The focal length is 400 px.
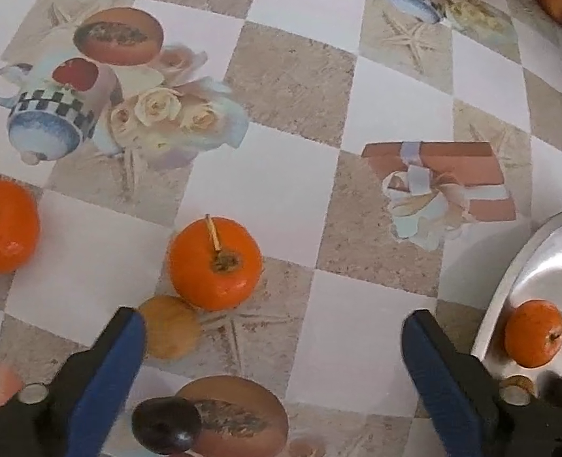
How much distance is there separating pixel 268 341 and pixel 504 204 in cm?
15.6

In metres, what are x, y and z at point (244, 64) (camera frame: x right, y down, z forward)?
(-0.019, -0.085, 0.196)

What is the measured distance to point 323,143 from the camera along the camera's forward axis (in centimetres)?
19.5

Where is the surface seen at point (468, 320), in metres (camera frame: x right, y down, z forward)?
(0.098, 0.049, 0.191)

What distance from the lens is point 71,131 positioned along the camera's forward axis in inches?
6.75

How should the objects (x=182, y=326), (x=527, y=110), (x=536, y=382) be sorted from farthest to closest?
(x=527, y=110) → (x=536, y=382) → (x=182, y=326)

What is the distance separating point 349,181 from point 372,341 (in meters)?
0.077

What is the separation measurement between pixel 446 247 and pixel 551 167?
116mm

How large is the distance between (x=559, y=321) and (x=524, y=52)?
8.16 inches

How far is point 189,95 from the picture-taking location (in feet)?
0.614

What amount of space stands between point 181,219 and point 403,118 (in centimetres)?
12.9

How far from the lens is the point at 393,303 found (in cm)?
18.5

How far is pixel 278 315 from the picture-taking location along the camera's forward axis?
0.173m

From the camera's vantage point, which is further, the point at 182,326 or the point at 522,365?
the point at 522,365

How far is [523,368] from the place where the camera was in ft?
0.628

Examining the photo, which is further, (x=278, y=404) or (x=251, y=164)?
(x=251, y=164)

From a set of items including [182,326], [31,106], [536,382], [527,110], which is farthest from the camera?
[527,110]

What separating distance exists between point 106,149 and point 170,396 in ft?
0.378

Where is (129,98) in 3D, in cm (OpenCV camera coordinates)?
(-7.4, -6.3, 18.0)

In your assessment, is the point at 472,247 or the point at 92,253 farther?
the point at 472,247

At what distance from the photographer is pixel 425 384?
9.4 cm

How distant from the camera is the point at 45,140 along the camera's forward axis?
0.168 meters

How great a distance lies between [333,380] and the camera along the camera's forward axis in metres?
0.171
